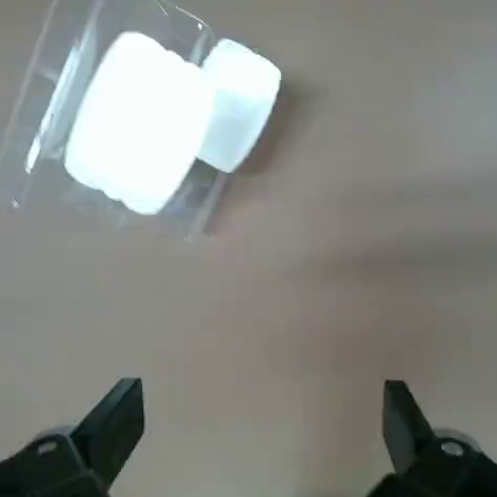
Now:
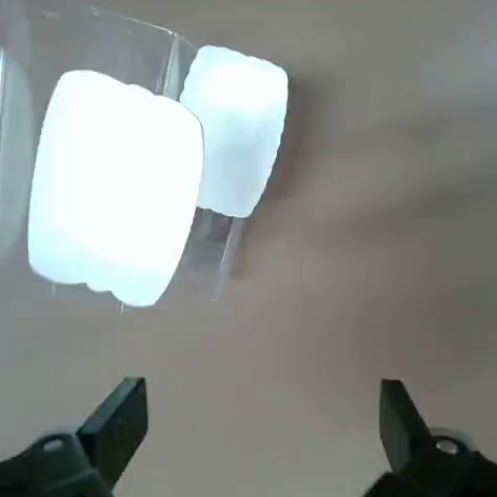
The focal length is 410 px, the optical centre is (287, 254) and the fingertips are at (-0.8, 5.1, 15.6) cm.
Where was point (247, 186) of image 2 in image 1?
[235, 149]
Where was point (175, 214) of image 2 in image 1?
[179, 150]
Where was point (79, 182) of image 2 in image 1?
[118, 112]
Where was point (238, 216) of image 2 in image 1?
[223, 170]
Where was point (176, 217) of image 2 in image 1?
[180, 152]
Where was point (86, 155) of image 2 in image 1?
[127, 94]
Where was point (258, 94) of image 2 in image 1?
[255, 83]
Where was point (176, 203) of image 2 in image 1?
[185, 142]
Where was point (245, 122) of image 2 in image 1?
[240, 103]
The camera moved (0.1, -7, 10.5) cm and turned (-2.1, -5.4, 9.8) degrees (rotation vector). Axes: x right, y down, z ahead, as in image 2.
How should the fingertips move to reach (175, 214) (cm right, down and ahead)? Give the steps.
Match in image 1: (179, 150)
Lens distortion: small
Without the rotation = (179, 150) rotated by (2.1, 5.4, -9.8) degrees = (201, 153)
Disparity in y = 153 - 214 = -61 px
Pixels from centre = 153 - 254 = -101 px
Depth = (focal length * move down - pixels from centre * move ahead) / disparity = (410 * (-7) - (-101) * 10.5) / (-61) = (-2870 - (-1060.5)) / (-61) = -1809.5 / (-61) = 29.7 cm
Right of the camera = (x - centre x) * depth / focal length = (175 - 287) * 29.7 / 410 = -8.1 cm
Down from the camera = (y - centre y) * depth / focal length = (214 - 254) * 29.7 / 410 = -2.9 cm
From the fingertips = (right, down, depth) - fingertips = (-8.1, -2.9, 29.7) - (-0.8, 5.1, 15.6) = (-7.3, -8.0, 14.1) cm
Would the fingertips close on that exact spot? no
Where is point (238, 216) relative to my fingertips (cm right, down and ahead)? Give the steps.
Match in image 1: (223, 170)
Lens distortion: small
Without the rotation = (223, 170) rotated by (2.1, 5.4, -9.8) degrees = (247, 164)
Disparity in y = 164 - 216 = -52 px
Pixels from centre = 164 - 254 = -90 px
Depth = (focal length * move down - pixels from centre * move ahead) / disparity = (410 * (-7) - (-90) * 10.5) / (-52) = (-2870 - (-945)) / (-52) = -1925 / (-52) = 37.0 cm
Right of the camera = (x - centre x) * depth / focal length = (238 - 287) * 37.0 / 410 = -4.4 cm
Down from the camera = (y - centre y) * depth / focal length = (216 - 254) * 37.0 / 410 = -3.4 cm
From the fingertips = (right, down, depth) - fingertips = (-4.4, -3.4, 37.0) - (-0.8, 5.1, 15.6) = (-3.6, -8.5, 21.4) cm
Would the fingertips close on that exact spot? no
